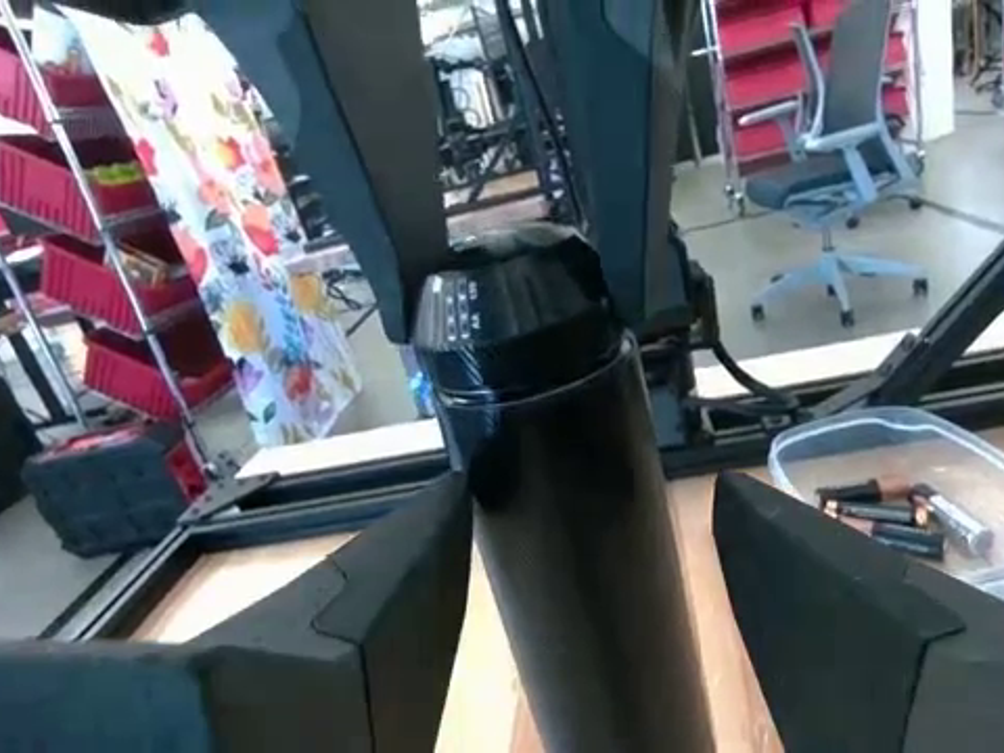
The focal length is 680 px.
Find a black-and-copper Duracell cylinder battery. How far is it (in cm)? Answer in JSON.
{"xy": [967, 532], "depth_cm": 31.6}
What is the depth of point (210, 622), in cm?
42.1
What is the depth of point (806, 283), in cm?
267.6
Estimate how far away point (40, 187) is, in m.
2.110
